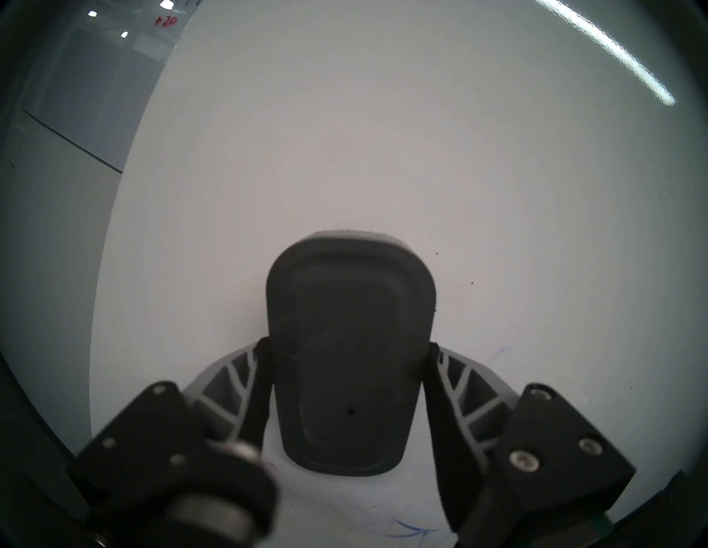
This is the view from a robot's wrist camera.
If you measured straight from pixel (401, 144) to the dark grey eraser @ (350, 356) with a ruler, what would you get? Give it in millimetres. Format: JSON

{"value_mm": 94}

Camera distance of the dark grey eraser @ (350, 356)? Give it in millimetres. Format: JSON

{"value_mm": 98}

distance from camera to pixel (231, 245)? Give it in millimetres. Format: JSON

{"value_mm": 137}

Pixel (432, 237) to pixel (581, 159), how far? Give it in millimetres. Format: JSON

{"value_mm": 80}

